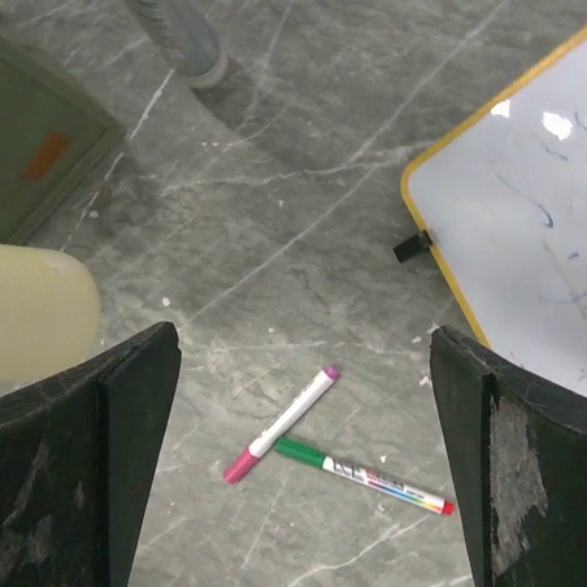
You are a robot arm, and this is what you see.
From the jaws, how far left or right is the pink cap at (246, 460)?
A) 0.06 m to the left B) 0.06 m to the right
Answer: A) 0.06 m to the left
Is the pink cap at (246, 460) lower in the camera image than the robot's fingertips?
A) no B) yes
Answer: B) yes
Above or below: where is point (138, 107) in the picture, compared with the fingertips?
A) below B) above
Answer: B) above
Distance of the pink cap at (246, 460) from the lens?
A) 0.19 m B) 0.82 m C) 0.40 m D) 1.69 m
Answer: C) 0.40 m
